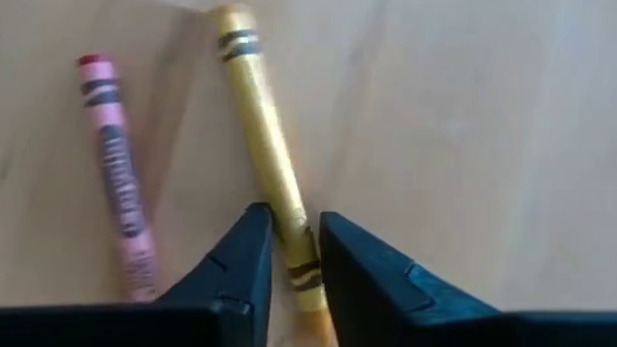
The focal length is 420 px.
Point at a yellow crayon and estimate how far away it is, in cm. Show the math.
Position in the image: (239, 51)
Edges: (228, 6), (317, 333)
Span in the image = sqrt((317 - 228)**2 + (333 - 6)**2) = 339 px
True span ~ 8.5 cm
Depth = focal length * true span / span in the image = 420 * 8.5 / 339 = 10.5 cm
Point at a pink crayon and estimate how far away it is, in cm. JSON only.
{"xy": [100, 90], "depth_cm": 10.3}
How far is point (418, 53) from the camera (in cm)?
10.8
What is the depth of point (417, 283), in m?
0.068
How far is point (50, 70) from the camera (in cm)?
10.9
